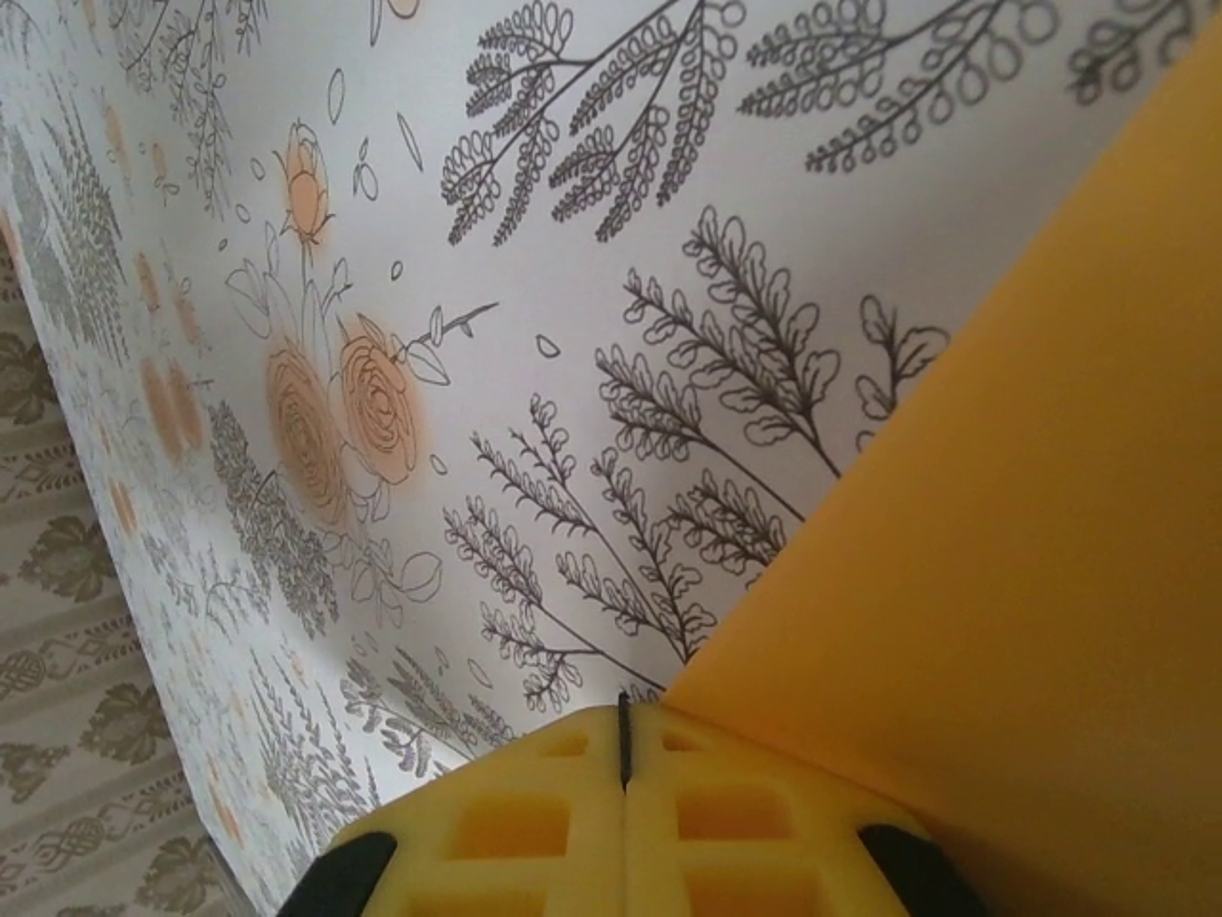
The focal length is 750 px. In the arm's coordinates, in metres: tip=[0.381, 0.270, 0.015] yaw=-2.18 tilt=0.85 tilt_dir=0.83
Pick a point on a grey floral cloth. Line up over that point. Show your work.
Grey floral cloth: pixel (472, 325)
Going straight down, the gripper lands at: (643, 731)
Gap right in the picture: about -0.030 m
Gap up in the picture: about 0.048 m
Picture right, in the arm's axes = (cos(yaw), sin(yaw)) = (cos(-2.18), sin(-2.18)) = (-0.572, -0.820)
Picture up, in the arm's axes = (-sin(yaw), cos(yaw)) = (0.820, -0.572)
Move = gap right * picture right + gap up * picture up = -0.030 * (-0.572, -0.820) + 0.048 * (0.820, -0.572) = (0.057, -0.003) m
New position = tip + move = (0.381, 0.270) + (0.057, -0.003) = (0.438, 0.267) m
Distance to move = sqrt(0.057^2 + (-0.003)^2) = 0.057 m
Lined up before the move (within 0.02 m)? 0.057 >= 0.02, so no
